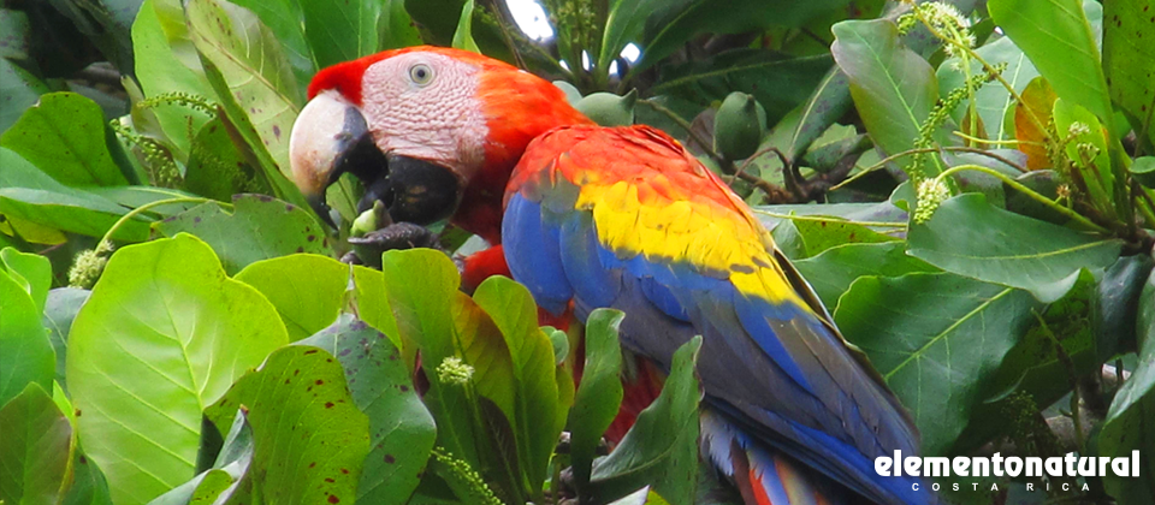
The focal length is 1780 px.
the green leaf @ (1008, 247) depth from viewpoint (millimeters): 895
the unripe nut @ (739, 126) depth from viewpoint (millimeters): 1123
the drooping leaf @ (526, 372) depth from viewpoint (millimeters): 826
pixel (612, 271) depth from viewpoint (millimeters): 1020
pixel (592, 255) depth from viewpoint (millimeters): 1032
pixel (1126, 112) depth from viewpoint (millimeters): 917
